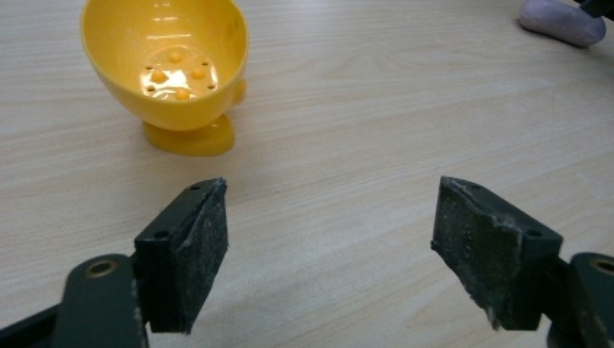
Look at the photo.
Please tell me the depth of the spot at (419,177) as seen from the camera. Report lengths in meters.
0.196 m.
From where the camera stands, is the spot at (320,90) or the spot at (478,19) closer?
The spot at (320,90).
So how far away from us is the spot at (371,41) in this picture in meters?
0.298 m.
